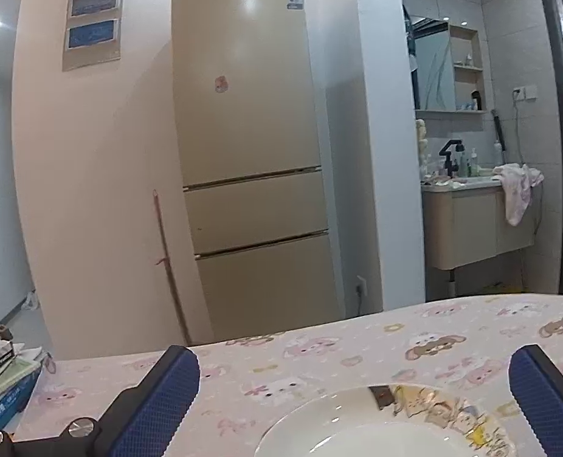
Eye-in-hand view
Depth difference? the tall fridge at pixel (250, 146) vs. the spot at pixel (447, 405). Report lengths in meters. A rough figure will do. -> 1.1
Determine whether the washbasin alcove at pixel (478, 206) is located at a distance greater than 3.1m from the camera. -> no
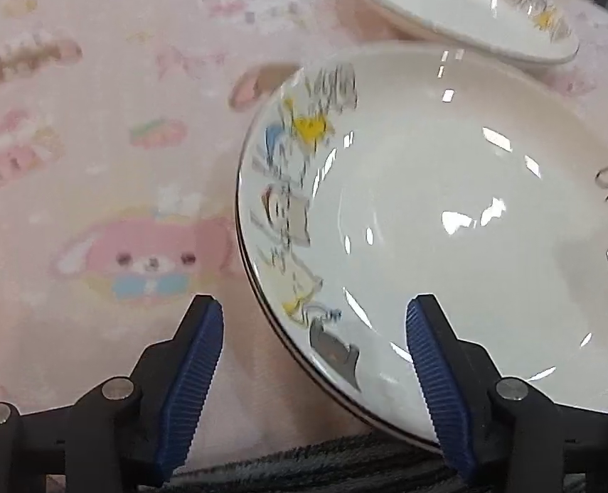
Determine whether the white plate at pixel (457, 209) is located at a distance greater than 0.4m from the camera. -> no
